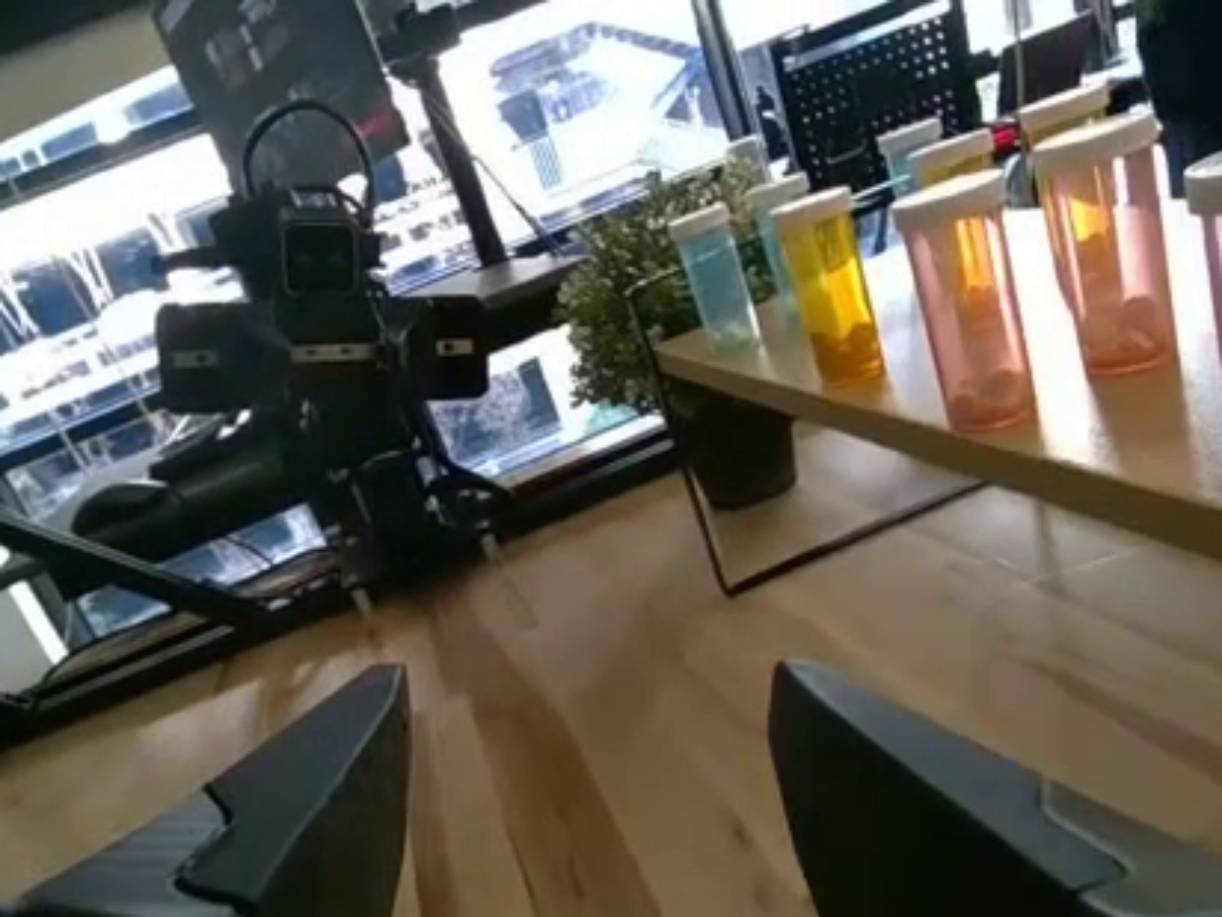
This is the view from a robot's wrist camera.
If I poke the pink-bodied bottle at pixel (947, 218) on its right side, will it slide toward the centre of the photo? yes
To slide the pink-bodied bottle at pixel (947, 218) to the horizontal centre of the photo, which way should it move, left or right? left
